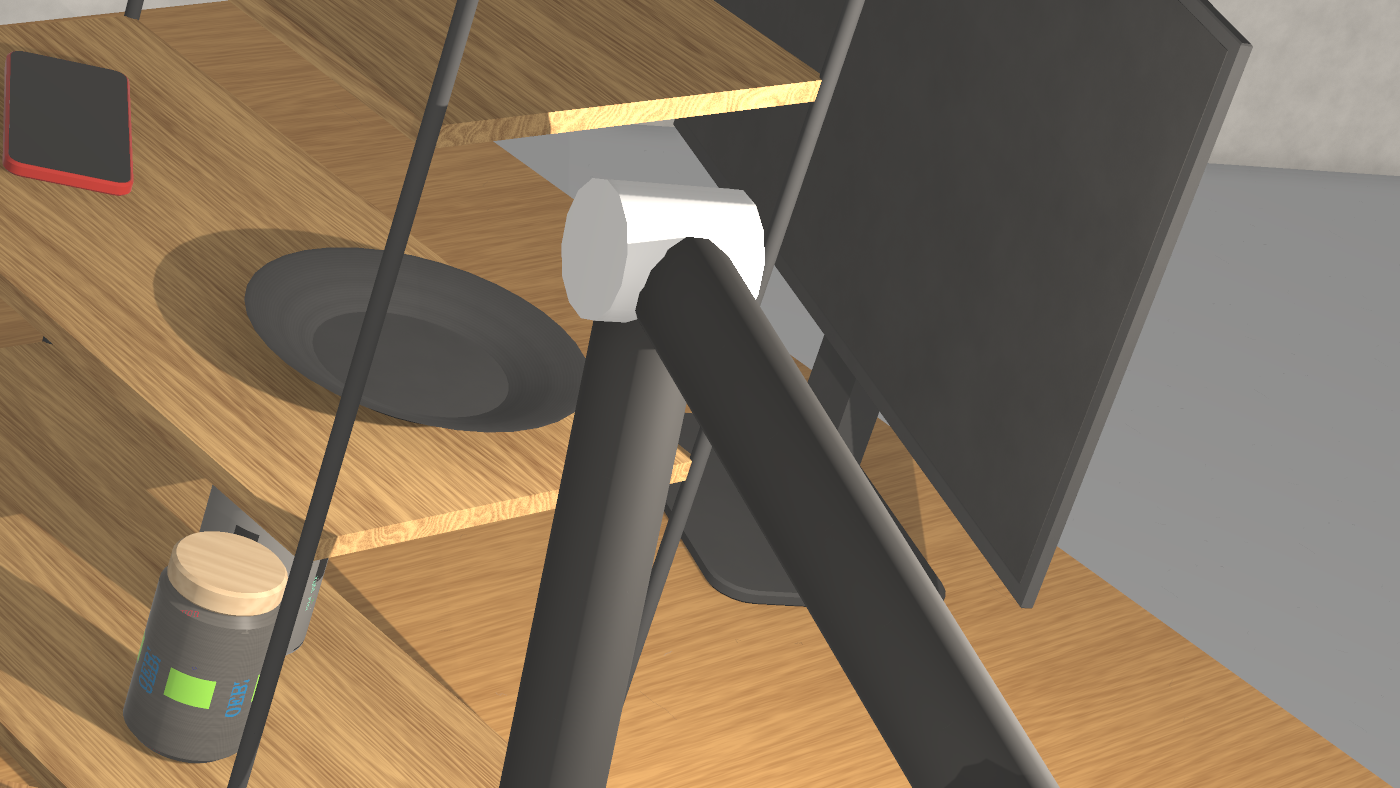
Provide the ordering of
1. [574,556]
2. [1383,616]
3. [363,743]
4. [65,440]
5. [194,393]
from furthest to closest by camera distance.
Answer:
[1383,616] > [65,440] > [363,743] > [194,393] > [574,556]

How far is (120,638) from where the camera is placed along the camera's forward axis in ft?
7.373

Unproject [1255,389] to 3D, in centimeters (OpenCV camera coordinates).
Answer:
(73.0, -0.6, 527.3)

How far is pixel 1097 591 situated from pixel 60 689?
2.562 feet

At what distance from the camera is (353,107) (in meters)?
2.990

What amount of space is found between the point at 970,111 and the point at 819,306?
21.3cm

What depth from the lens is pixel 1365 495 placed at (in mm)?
5089

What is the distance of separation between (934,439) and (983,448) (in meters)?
0.060

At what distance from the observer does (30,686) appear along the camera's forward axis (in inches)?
85.81

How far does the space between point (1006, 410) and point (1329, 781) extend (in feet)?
1.194

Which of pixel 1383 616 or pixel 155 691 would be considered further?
pixel 1383 616

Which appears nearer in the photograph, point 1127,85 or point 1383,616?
point 1127,85

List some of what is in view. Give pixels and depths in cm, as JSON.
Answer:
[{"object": "monitor", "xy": [972, 244], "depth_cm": 241.5}, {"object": "plate", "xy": [427, 341], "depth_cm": 215.3}]

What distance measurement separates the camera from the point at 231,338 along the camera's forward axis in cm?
210.0

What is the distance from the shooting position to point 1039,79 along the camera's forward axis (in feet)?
7.738

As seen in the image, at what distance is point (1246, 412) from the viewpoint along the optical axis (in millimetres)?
5202

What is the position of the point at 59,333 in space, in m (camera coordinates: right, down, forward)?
(-0.329, -0.031, 2.059)

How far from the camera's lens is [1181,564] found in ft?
15.651
